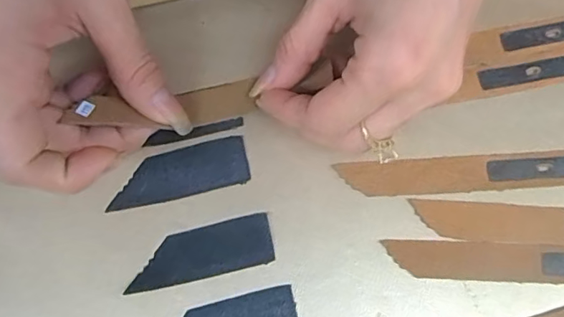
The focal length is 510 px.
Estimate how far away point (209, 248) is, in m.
0.227
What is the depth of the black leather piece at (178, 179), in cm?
23.8
